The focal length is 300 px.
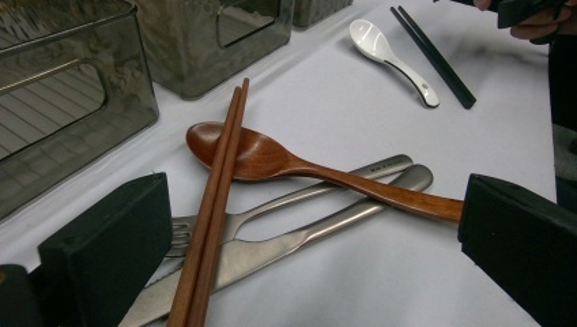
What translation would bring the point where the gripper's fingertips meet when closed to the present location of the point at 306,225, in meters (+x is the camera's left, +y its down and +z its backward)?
(-0.001, 0.027, -0.052)

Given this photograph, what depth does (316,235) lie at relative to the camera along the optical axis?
0.161 m

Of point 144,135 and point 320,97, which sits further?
point 320,97

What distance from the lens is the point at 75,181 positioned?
172mm

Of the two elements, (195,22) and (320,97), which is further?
(320,97)

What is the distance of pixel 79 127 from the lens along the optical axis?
0.162m

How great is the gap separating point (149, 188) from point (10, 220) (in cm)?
13.5

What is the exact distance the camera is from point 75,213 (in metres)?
0.159

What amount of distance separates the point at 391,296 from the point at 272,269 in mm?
61

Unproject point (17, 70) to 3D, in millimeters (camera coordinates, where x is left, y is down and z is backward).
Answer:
(116, -40, -125)

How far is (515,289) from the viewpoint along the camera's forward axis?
0.070 meters

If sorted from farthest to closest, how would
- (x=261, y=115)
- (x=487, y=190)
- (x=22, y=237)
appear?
(x=261, y=115), (x=22, y=237), (x=487, y=190)

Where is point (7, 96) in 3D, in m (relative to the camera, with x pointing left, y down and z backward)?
(0.200, -0.048, -0.209)

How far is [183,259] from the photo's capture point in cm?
14.7

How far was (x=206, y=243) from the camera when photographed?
14.0 centimetres

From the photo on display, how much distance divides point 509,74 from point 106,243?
409 millimetres

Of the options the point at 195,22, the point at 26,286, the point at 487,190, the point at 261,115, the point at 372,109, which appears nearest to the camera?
the point at 26,286

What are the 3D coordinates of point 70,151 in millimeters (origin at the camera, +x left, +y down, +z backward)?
(123, -7, -164)

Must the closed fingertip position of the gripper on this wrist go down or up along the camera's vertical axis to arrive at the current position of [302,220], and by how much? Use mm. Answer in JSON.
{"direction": "down", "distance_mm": 25}

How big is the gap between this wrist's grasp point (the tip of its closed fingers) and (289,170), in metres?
0.067

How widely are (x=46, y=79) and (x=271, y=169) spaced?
7.60 inches

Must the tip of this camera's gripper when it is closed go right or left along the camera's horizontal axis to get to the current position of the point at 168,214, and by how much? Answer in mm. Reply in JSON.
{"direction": "left", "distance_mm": 44}

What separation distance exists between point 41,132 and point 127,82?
0.227 feet

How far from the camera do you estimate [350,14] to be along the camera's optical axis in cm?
39.2

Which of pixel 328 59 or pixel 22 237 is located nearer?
pixel 22 237

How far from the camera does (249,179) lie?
0.176 metres
